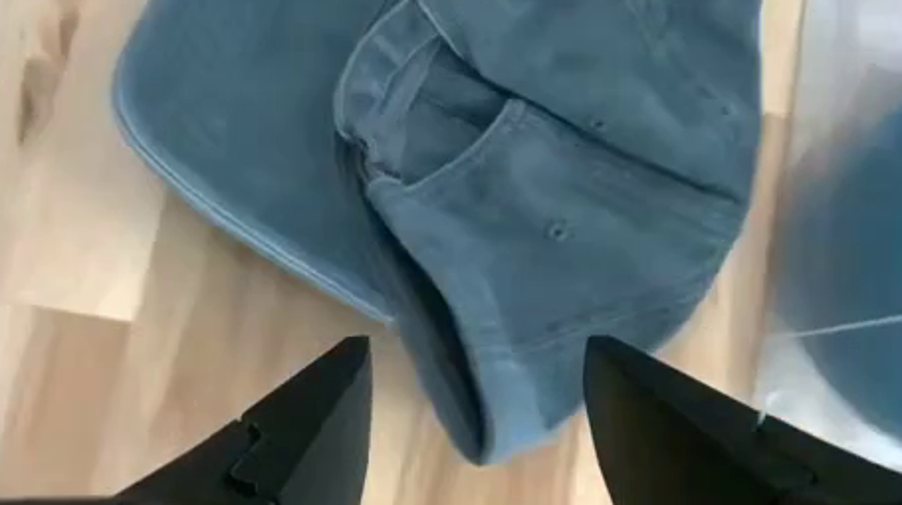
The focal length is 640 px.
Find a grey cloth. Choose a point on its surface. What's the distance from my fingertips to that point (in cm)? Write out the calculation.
Where the fingertips would meet: pixel (492, 360), depth ≈ 10.9 cm
Grey cloth: pixel (510, 208), depth ≈ 23.5 cm
Ahead = object depth − fingertip depth = 23.5 − 10.9 = 12.6 cm
Right of the fingertips ≈ 1.9 cm
Down from the fingertips ≈ -3.4 cm
Total distance = √(ahead² + right² + down²) = √(12.6² + 1.9² + (-3.4)²) = 13.2 cm
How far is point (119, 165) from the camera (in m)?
0.23
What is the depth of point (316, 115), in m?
0.23
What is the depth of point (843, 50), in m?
0.29
